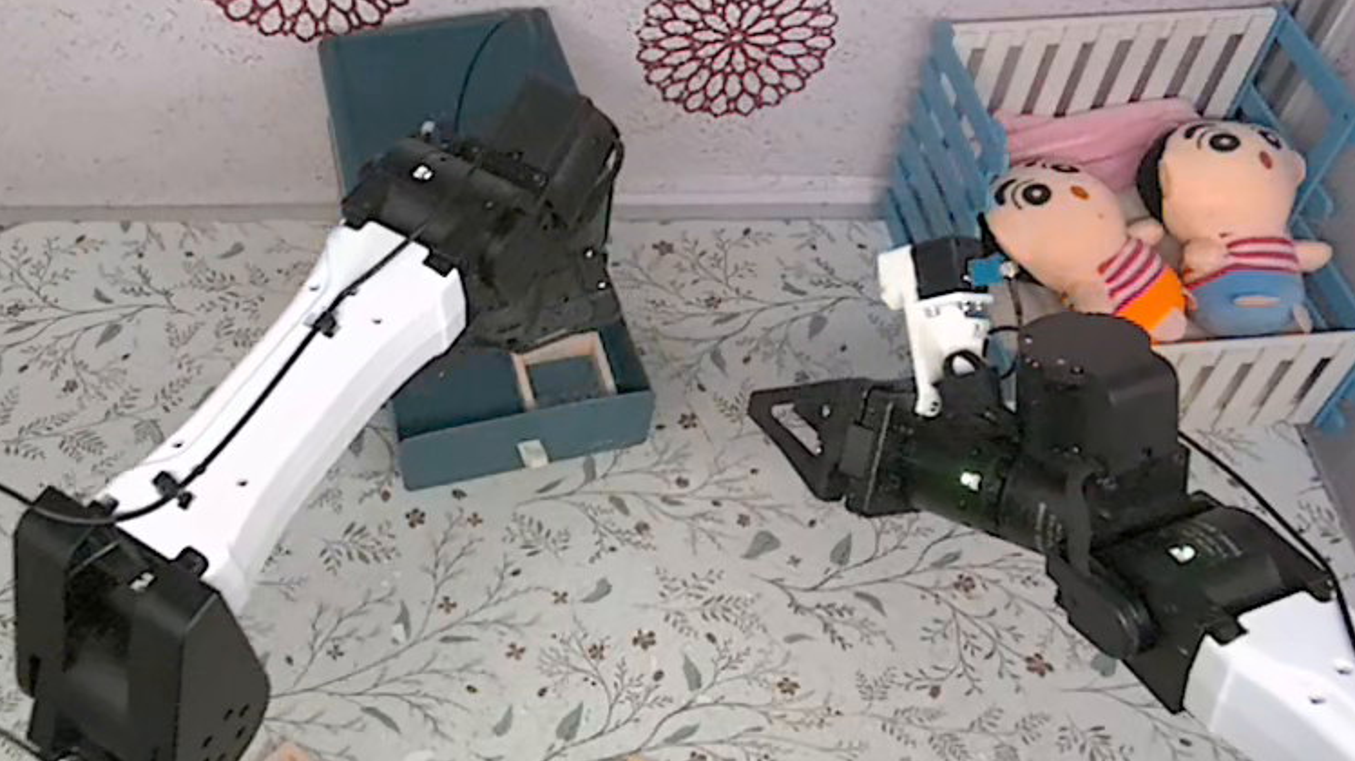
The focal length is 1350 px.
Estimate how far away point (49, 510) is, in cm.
53.5
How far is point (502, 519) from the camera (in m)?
1.035
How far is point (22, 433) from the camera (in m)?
1.086
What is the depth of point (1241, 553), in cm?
57.3
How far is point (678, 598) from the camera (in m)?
0.996
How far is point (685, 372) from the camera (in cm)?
112.8
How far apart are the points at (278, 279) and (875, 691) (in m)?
0.607
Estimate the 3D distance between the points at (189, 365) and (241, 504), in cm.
62.0
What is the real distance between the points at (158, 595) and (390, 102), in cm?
56.4
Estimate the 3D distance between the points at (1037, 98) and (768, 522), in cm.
44.6
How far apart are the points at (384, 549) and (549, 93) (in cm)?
44.5
